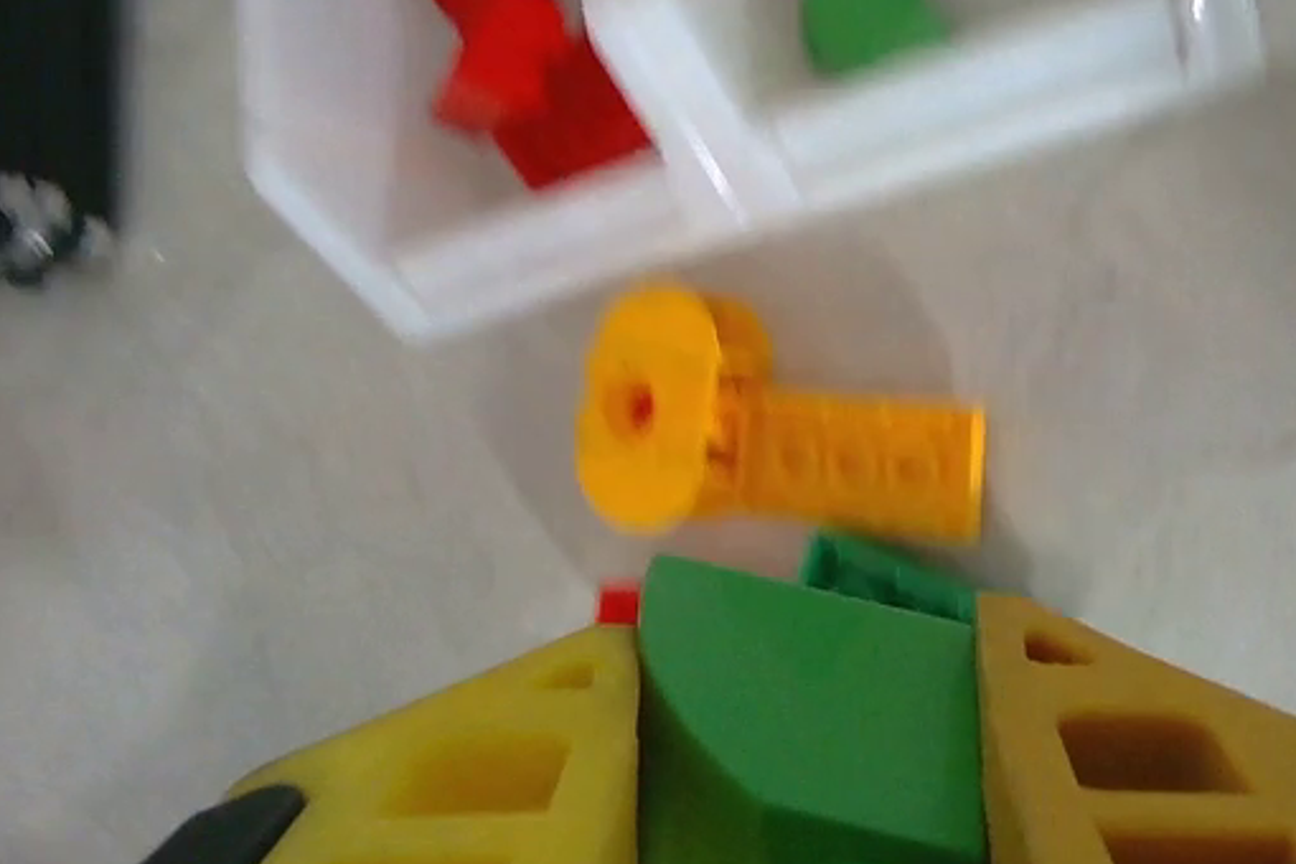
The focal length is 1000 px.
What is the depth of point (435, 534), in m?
0.323
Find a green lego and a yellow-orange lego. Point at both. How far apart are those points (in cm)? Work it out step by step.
Green lego: pixel (806, 712), depth ≈ 7.5 cm
Yellow-orange lego: pixel (687, 430), depth ≈ 25.2 cm
Difference in the image plane ≈ 2.7 cm
Depth difference = 25.2 - 7.5 = 17.7 cm
Distance = √(difference in the image plane² + depth difference²) = √(2.7² + 17.7²) = 17.9 cm
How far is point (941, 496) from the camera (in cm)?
24.3
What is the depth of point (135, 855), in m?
0.363
